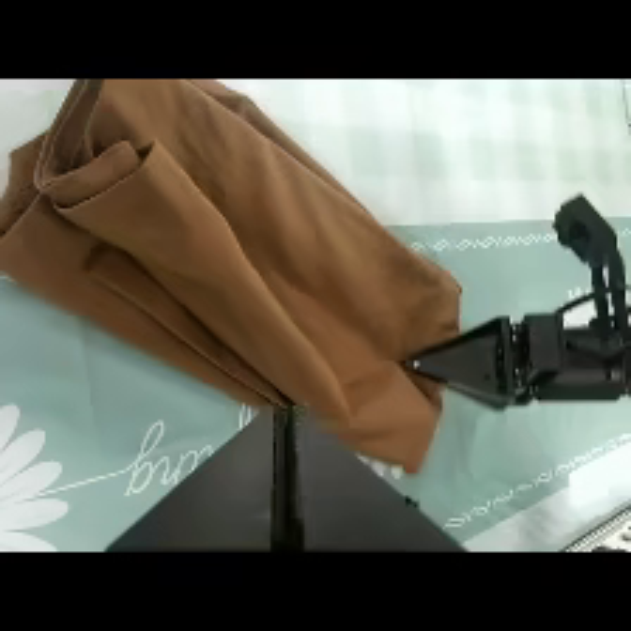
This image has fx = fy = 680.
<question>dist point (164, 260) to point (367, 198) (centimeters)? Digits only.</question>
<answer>20.3</answer>
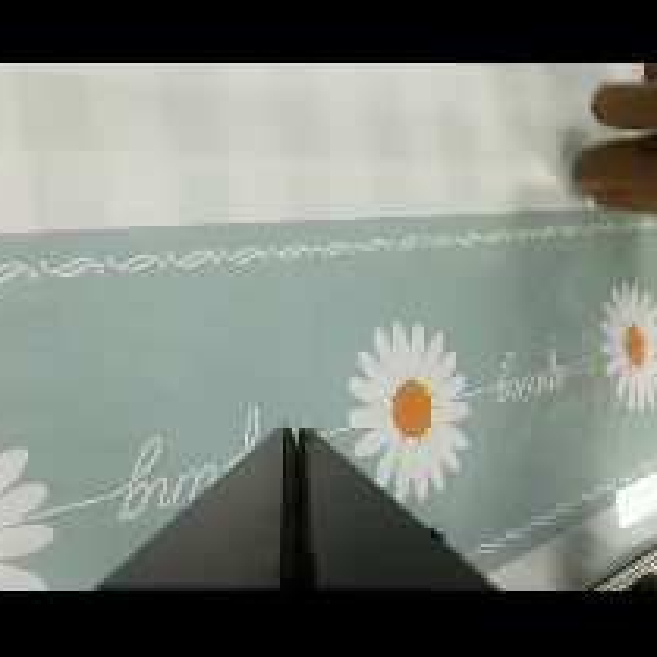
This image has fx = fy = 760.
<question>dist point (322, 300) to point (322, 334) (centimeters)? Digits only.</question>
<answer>2.1</answer>
